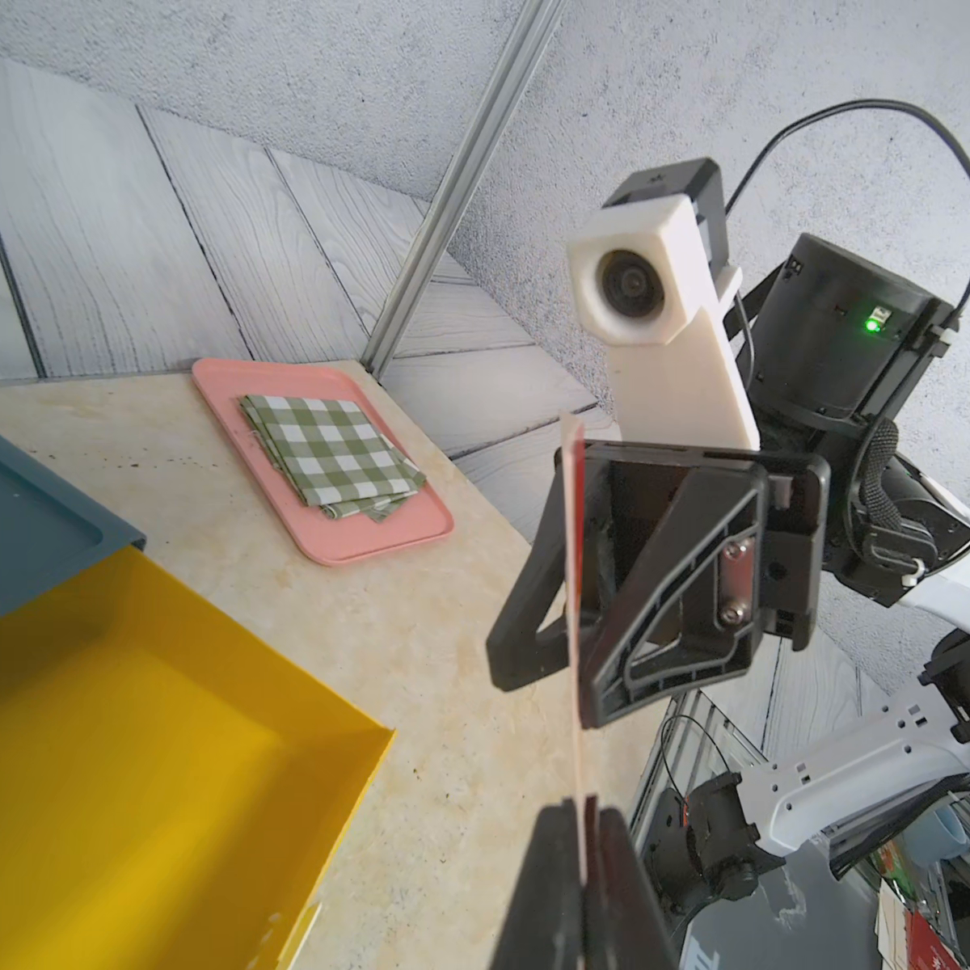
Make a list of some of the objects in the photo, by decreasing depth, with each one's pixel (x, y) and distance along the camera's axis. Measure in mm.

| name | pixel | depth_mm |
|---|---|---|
| pink tray | [423, 518] | 718 |
| green checkered cloth | [335, 458] | 672 |

